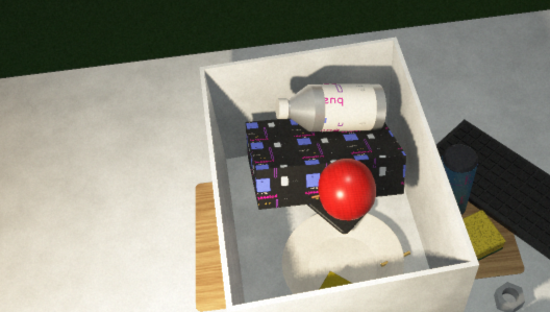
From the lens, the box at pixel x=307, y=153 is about 94.7 centimeters away.
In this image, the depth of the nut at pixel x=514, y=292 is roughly 96.2 centimeters.
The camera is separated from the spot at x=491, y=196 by 106.0 centimeters.
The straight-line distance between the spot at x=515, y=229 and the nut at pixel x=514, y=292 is 11.0 centimeters.
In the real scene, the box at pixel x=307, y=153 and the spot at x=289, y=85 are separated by 15.4 centimeters, point to point.
